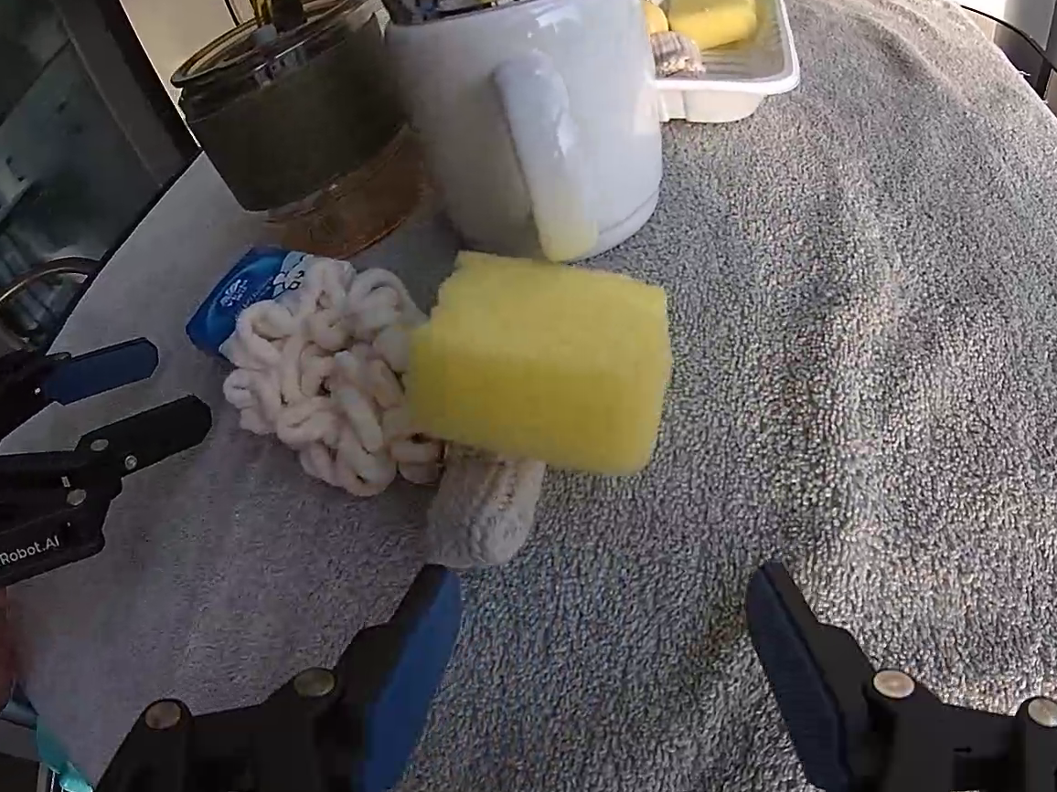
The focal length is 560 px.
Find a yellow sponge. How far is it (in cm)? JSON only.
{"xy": [530, 359], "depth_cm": 10.7}
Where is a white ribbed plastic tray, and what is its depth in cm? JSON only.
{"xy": [743, 87], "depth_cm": 19.6}
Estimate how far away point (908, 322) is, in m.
0.163
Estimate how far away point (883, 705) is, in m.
0.068
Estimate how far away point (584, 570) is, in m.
0.137
